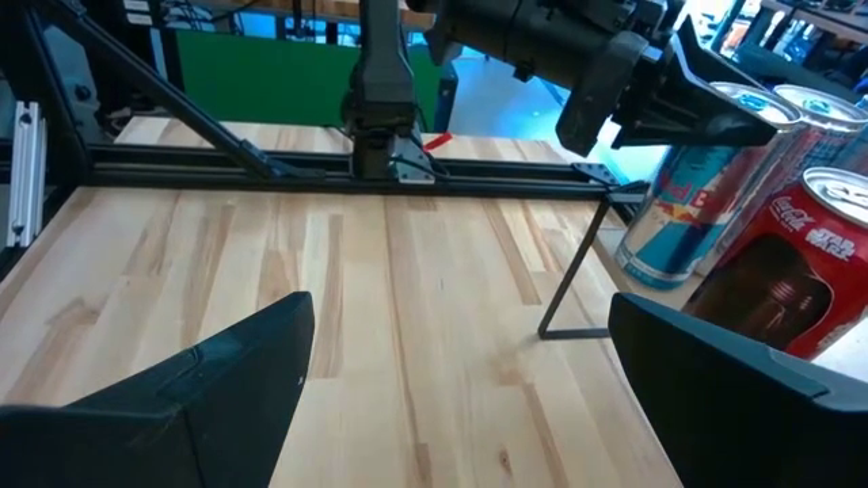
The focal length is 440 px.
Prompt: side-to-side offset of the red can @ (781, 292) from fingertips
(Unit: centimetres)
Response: Right by 16.2 cm

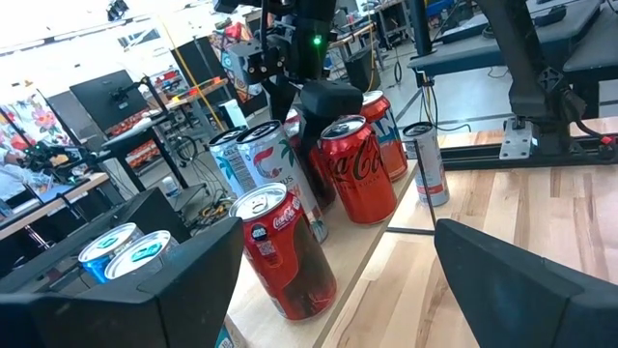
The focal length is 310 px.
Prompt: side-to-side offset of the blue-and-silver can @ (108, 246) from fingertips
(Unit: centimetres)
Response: Left by 19.2 cm

